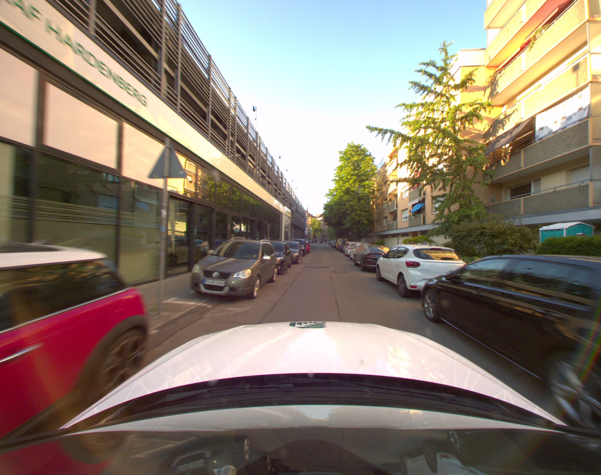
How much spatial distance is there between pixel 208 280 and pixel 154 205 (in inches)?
1082

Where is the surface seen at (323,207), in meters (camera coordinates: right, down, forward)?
(3.57, -5.31, 42.21)

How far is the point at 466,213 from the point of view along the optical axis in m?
12.8

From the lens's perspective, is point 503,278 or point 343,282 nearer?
point 503,278

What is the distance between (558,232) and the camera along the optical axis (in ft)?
32.7

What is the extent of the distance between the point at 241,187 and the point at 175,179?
10442 millimetres

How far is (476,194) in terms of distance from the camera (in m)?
15.9

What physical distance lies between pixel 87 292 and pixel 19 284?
552 millimetres

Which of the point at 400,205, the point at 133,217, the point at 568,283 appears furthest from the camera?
the point at 400,205

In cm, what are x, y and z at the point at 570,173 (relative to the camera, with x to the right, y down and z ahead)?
(1381, -324, 1171)

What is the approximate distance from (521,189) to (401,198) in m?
12.6

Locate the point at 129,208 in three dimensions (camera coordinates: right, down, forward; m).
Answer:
(-18.39, -2.86, 23.56)

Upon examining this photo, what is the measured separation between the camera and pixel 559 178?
473 inches

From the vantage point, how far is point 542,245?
685cm

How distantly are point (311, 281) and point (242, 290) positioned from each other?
3.48m

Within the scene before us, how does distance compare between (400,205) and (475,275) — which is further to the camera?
(400,205)

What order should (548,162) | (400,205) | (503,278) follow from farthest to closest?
(400,205) → (548,162) → (503,278)

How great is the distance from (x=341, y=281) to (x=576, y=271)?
6691 mm

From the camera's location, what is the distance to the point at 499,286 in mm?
2866

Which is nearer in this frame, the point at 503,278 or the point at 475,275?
the point at 503,278

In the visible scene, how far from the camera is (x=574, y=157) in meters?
11.0

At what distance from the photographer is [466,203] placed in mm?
15872

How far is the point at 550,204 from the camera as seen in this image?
11188 millimetres
